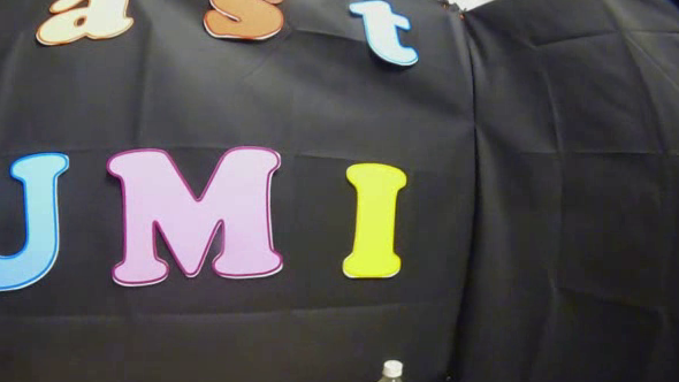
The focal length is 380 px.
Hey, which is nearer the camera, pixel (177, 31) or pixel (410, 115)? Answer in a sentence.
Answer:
Of pixel (177, 31) and pixel (410, 115), the one in front from the camera's view is pixel (177, 31).
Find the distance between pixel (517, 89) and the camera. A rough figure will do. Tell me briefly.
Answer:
The range from the camera to pixel (517, 89) is 0.95 meters.
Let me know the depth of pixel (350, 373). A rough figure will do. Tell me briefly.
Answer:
From the lens, pixel (350, 373) is about 0.79 meters away.
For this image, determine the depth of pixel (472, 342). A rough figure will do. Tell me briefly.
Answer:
From the lens, pixel (472, 342) is about 0.94 meters away.
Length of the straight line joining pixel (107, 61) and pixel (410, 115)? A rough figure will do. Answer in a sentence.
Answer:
A straight line from pixel (107, 61) to pixel (410, 115) would be 0.72 meters long.
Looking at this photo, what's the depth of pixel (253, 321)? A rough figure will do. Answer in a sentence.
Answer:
The distance from the camera to pixel (253, 321) comes out to 0.71 meters.
